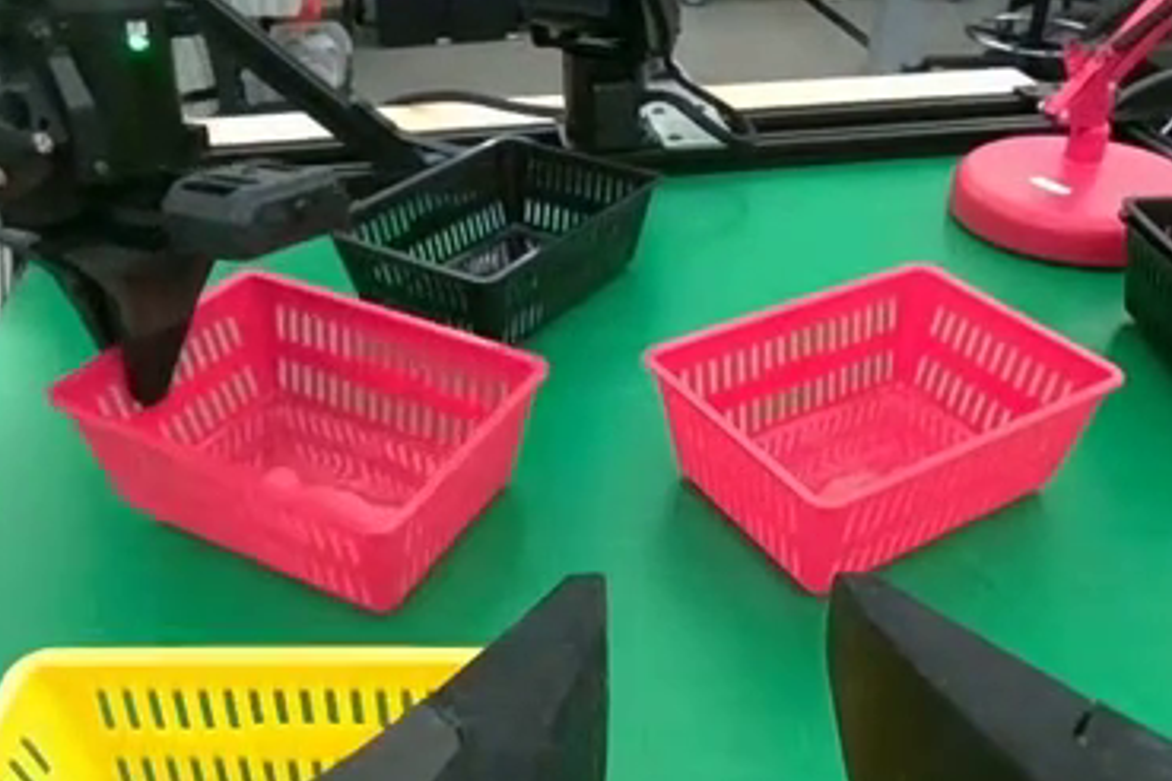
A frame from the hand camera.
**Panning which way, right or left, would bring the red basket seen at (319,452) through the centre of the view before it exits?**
Left

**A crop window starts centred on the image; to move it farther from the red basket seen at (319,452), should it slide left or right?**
Right

